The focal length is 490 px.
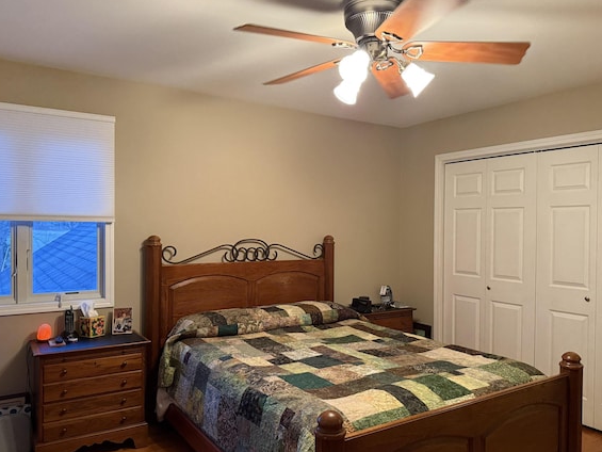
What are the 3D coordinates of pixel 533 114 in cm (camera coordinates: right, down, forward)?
(181, -87, 375)

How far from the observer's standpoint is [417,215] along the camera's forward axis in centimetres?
478

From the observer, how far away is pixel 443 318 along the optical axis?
454 centimetres

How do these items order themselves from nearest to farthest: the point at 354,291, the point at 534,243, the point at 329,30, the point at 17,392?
the point at 329,30
the point at 17,392
the point at 534,243
the point at 354,291

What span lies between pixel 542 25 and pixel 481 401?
1.86 metres

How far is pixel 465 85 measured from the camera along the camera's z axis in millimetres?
3471

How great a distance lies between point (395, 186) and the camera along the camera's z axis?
194 inches

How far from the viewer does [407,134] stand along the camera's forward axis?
489cm

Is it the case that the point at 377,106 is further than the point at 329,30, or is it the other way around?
the point at 377,106

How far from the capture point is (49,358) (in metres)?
2.85

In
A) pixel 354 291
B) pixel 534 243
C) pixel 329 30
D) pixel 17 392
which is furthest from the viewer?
pixel 354 291

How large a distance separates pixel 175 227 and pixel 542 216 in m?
2.82

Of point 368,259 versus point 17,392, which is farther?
point 368,259

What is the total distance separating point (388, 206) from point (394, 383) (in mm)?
2781

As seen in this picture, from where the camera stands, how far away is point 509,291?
3970 millimetres

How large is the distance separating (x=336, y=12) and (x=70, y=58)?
1755mm

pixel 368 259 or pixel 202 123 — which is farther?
pixel 368 259

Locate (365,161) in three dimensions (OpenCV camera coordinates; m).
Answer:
(0.63, -0.62, 4.70)

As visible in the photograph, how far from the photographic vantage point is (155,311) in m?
3.50

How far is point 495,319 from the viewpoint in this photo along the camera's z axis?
13.4 ft

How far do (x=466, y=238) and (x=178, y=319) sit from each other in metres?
2.57

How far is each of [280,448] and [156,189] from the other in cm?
223

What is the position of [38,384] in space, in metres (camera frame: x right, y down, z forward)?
(-1.52, 0.92, 2.86)
